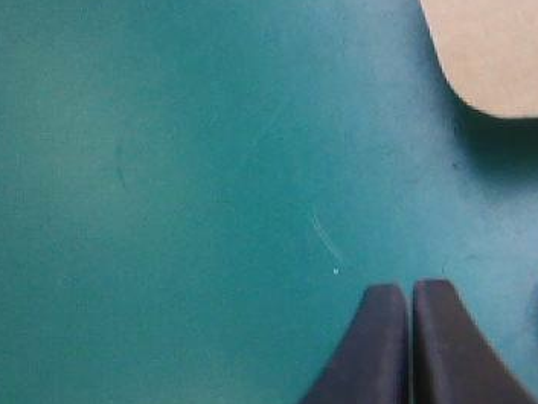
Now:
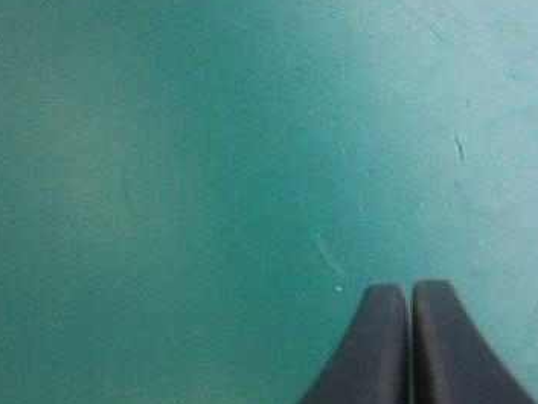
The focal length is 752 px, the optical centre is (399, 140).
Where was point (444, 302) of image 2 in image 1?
on the gripper
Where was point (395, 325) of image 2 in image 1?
on the gripper
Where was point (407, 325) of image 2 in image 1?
on the gripper
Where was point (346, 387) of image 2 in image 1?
on the gripper
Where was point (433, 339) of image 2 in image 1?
on the gripper
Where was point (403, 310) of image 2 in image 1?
on the gripper
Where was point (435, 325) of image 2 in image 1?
on the gripper
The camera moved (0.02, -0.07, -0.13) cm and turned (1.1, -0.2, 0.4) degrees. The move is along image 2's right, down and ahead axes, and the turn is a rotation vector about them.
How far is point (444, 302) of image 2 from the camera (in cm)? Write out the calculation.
Match in image 1: it moves with the camera, so can't triangulate
Depth ≈ 10.8 cm
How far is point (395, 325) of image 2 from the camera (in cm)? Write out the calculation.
Match in image 1: it moves with the camera, so can't triangulate
Depth ≈ 10.0 cm
